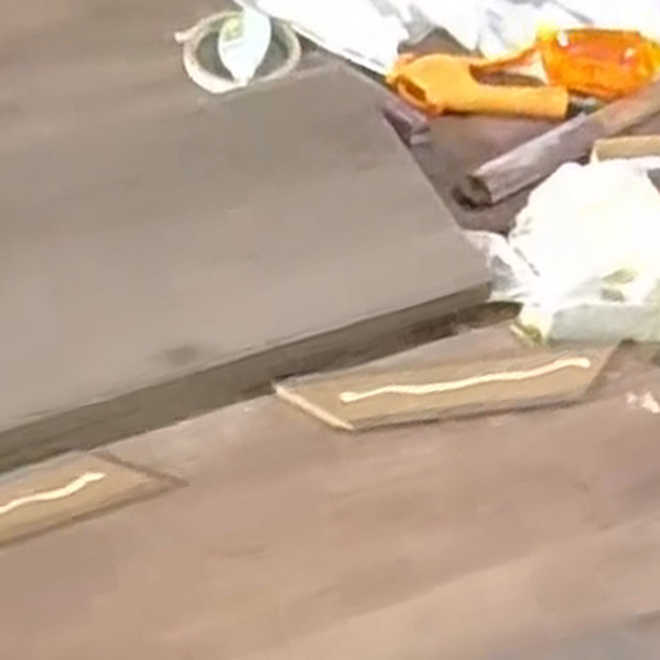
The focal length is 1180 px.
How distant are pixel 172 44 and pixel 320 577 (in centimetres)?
49.2

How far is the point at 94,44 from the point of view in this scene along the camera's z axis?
971mm

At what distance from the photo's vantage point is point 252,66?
0.943m

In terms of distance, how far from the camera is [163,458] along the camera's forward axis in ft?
2.341

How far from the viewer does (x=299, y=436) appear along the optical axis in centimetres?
71.8

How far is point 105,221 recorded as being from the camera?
0.751 meters

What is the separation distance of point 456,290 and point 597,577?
0.660 feet

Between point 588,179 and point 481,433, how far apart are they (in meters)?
0.198

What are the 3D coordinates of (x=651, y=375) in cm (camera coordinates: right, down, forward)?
(20.9, 3.1, 77.9)

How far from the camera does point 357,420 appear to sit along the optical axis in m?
0.728

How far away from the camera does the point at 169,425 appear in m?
0.734

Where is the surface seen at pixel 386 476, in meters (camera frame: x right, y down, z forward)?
(0.033, 0.088, 0.700)

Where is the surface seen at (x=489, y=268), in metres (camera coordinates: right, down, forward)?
(0.102, -0.037, 0.778)

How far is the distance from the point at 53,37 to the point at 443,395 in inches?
18.07

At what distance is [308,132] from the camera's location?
2.665ft

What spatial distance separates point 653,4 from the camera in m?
0.997
